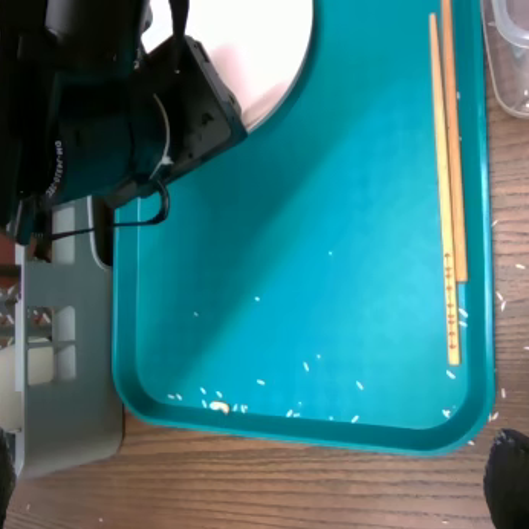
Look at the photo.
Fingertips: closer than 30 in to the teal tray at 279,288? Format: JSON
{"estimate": true}
